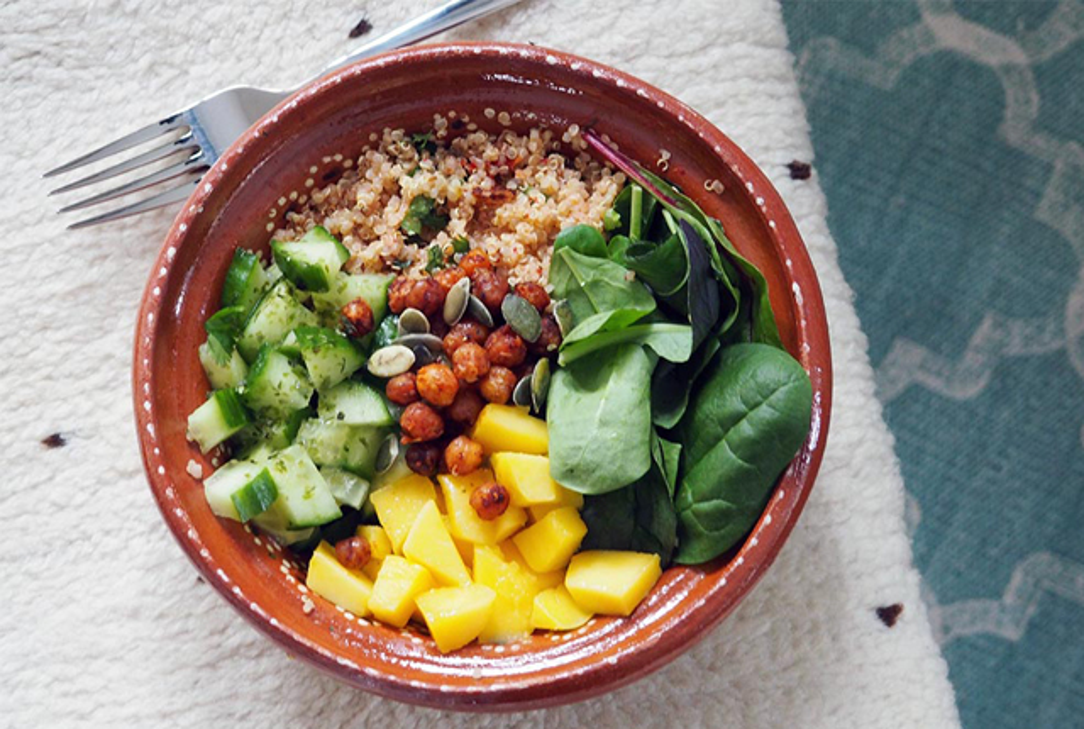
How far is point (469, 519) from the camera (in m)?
0.496
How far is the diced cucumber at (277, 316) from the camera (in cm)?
50.7
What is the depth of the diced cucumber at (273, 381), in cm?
49.8
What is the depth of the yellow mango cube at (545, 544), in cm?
49.5
